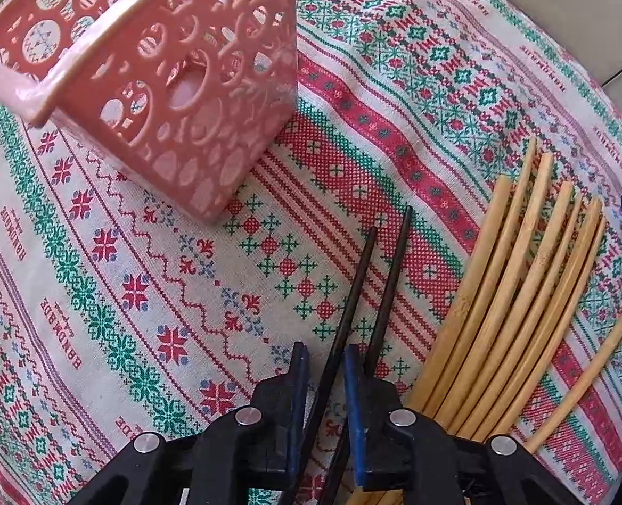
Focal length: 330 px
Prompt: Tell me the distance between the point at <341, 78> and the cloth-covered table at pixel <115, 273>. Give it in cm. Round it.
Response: around 13 centimetres

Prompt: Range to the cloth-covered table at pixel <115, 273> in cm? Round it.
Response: around 12 centimetres

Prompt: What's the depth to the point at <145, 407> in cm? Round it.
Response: around 11 centimetres

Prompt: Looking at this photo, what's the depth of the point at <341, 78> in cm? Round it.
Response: around 13 centimetres

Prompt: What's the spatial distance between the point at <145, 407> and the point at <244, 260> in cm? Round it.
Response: around 7 centimetres

